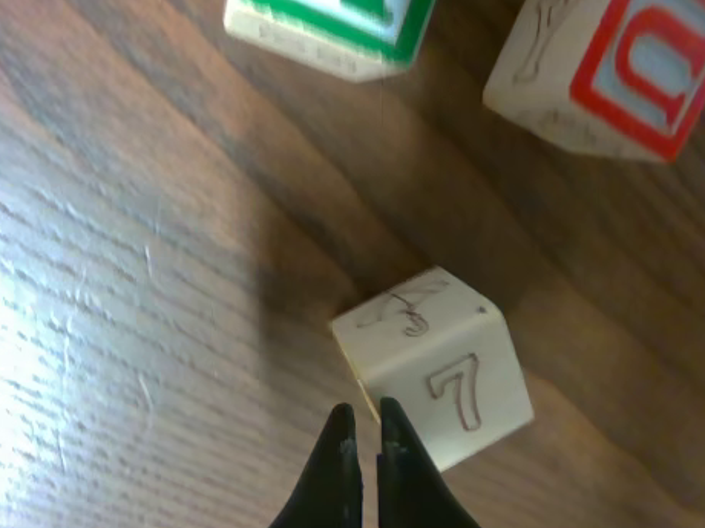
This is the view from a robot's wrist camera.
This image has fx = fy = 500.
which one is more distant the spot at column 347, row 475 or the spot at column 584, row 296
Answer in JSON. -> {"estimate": "spot at column 584, row 296"}
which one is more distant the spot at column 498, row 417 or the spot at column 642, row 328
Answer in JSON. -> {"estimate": "spot at column 642, row 328"}
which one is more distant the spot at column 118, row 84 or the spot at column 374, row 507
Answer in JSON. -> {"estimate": "spot at column 374, row 507"}
